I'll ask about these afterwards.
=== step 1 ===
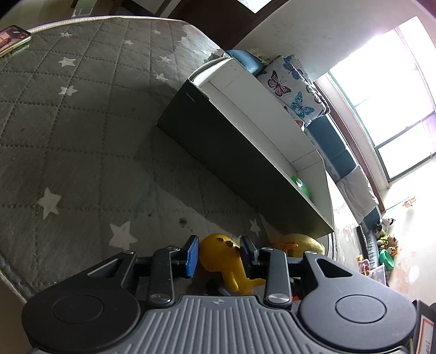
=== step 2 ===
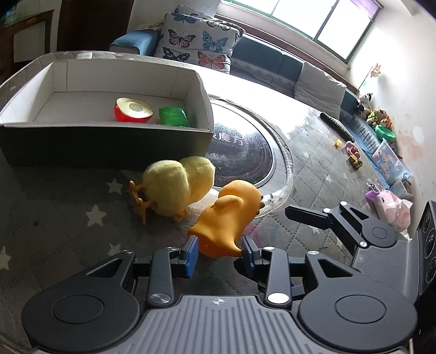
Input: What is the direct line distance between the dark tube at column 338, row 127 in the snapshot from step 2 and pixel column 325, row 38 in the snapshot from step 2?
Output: approx. 243.9 centimetres
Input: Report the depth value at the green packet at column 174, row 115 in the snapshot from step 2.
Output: approx. 26.5 centimetres
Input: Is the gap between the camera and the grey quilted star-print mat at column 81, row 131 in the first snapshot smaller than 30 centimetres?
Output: yes
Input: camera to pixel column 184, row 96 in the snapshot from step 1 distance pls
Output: approx. 18.1 centimetres
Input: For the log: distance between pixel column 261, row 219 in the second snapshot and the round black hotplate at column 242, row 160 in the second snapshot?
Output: approx. 10.5 centimetres
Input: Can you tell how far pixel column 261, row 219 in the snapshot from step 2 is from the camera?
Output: approx. 25.3 centimetres
